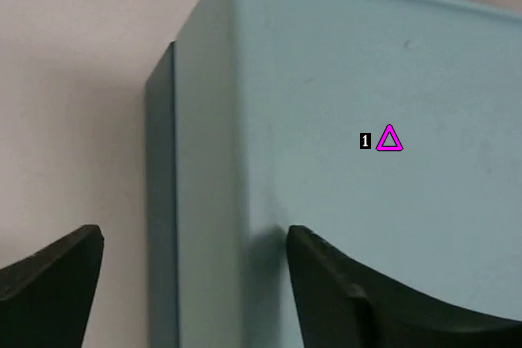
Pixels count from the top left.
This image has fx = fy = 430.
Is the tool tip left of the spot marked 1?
yep
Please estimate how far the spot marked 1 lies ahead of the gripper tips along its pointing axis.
4.1 centimeters.
